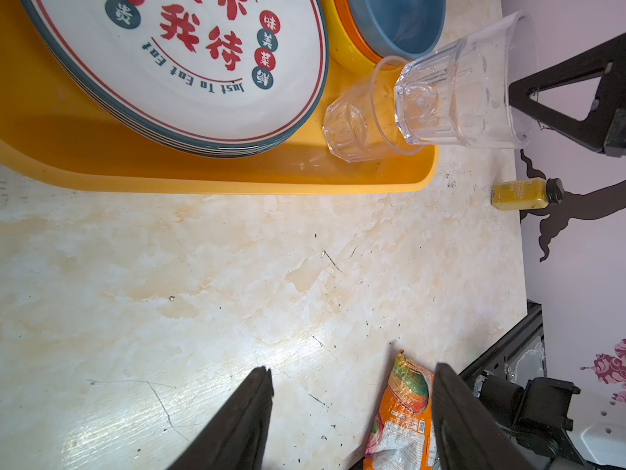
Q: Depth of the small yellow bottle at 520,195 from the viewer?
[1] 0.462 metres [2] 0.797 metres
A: 1
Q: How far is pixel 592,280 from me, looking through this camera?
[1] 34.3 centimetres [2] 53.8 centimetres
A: 2
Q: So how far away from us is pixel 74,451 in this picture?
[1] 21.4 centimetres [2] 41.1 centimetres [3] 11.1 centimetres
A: 1
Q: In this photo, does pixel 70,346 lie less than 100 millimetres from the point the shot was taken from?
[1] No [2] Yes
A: 1
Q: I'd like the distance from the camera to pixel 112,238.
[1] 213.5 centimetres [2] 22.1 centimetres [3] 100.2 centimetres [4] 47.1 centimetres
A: 2
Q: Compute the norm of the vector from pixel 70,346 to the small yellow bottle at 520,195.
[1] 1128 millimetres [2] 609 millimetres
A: 2
